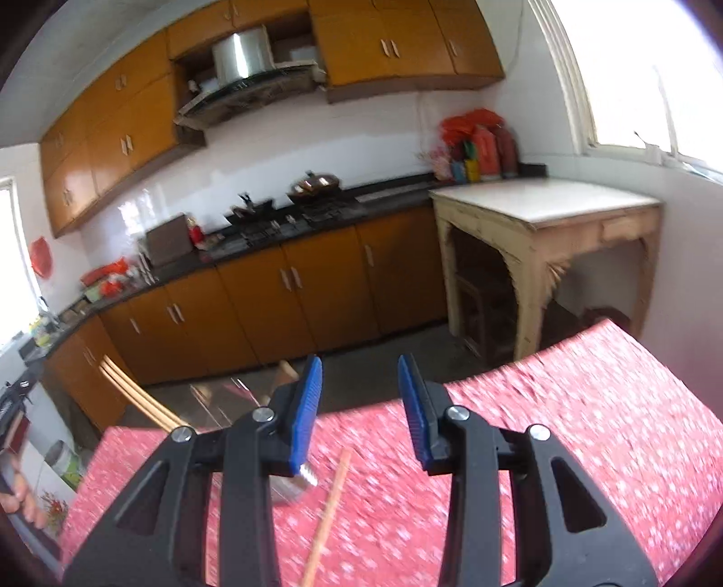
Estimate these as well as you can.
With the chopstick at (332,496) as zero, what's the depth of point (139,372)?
1.22 meters

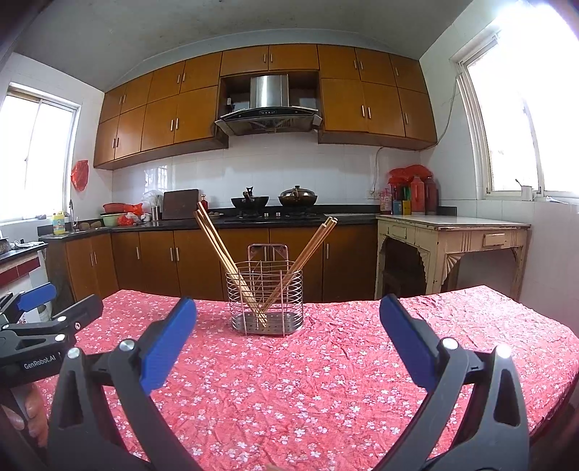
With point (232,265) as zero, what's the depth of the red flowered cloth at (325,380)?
-0.16 meters

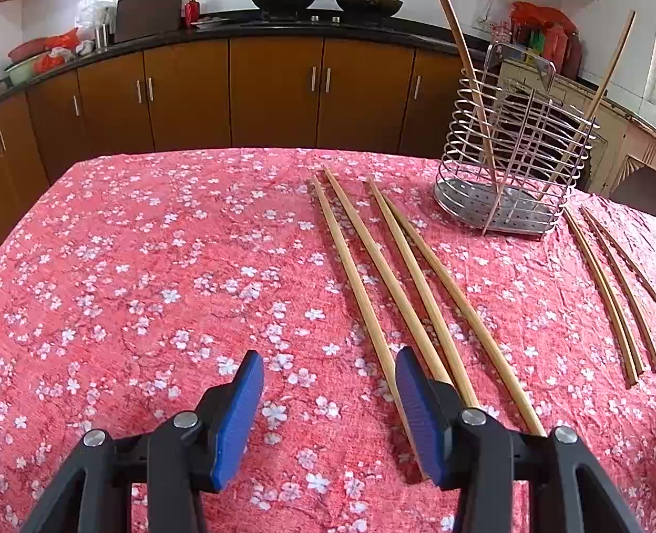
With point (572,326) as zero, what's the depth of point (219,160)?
0.14 meters

